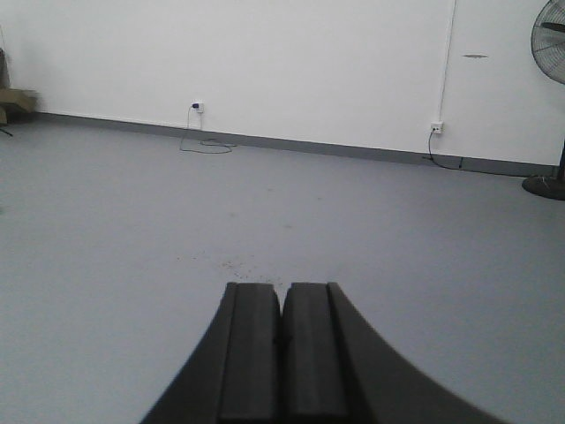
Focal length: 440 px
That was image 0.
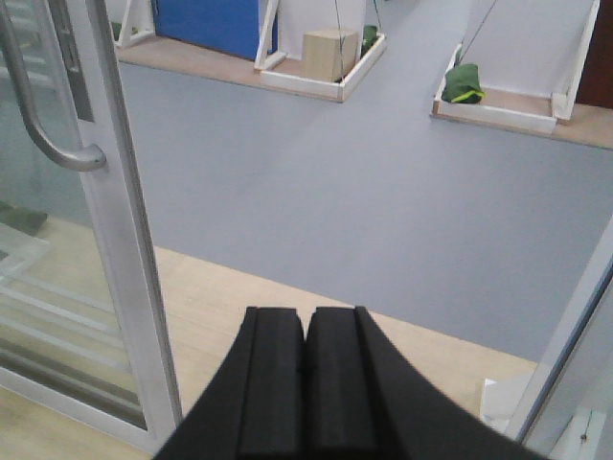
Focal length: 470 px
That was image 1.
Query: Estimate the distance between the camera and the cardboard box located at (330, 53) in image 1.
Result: 274 cm
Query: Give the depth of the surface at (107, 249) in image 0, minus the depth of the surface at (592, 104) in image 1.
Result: -81 cm
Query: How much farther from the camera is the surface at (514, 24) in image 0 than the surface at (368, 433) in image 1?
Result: 281 cm
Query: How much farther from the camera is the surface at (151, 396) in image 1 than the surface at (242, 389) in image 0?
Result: 83 cm
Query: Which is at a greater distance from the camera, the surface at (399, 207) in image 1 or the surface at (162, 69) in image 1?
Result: the surface at (162, 69) in image 1
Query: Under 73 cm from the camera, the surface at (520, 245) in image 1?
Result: no
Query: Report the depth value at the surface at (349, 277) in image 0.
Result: 187 cm
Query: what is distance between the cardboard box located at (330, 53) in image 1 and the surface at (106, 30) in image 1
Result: 236 cm
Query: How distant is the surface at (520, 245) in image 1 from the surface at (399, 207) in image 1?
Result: 46 cm
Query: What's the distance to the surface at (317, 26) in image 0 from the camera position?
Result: 334 cm
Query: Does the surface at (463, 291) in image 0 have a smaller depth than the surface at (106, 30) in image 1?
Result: no
